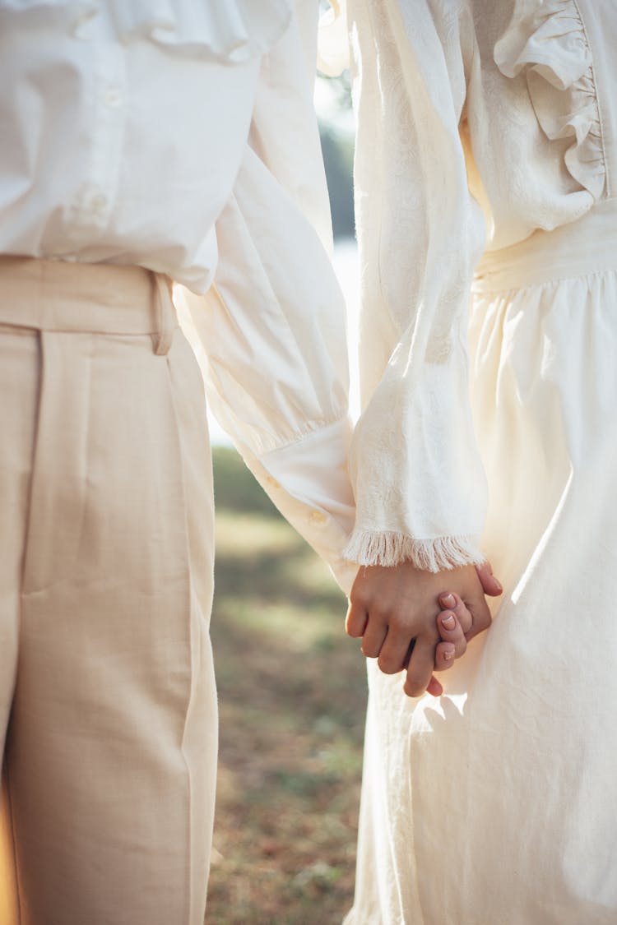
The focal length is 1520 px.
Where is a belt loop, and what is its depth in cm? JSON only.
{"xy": [164, 316], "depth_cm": 123.9}
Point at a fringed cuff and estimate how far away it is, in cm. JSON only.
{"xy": [411, 550], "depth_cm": 134.8}
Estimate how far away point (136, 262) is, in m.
1.222
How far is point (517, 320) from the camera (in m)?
1.429
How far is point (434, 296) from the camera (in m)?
1.365
